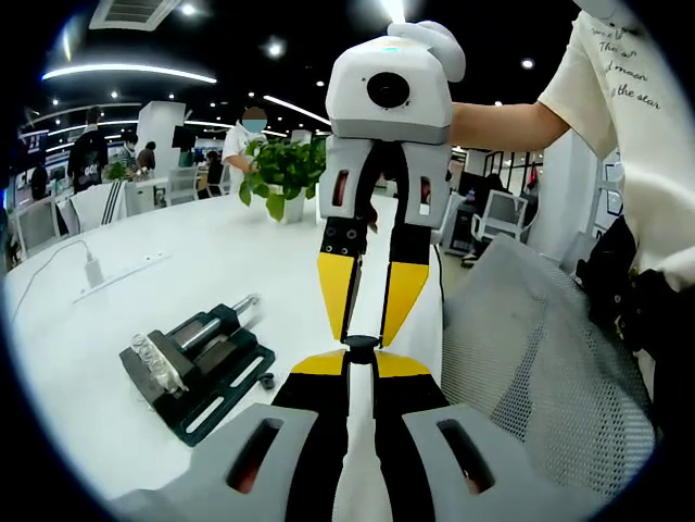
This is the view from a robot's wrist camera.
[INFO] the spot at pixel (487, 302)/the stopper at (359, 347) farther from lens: The spot at pixel (487, 302)
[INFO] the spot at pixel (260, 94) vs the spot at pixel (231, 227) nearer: The spot at pixel (231, 227)
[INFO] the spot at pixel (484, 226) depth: 225 cm
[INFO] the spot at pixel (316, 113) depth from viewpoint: 489 cm
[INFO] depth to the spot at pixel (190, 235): 56 cm
